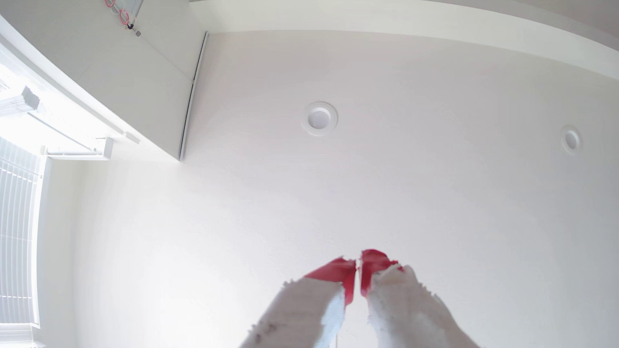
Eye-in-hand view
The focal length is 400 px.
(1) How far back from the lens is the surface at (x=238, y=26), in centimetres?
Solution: 128.6 cm
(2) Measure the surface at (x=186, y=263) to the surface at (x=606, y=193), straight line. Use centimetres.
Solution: 148.4 cm
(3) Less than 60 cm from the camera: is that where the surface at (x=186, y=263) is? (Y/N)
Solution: N
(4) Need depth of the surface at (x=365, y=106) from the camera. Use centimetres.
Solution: 122.5 cm
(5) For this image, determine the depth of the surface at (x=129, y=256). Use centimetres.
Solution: 120.7 cm
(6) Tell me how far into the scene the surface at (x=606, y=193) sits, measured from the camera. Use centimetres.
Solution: 108.9 cm
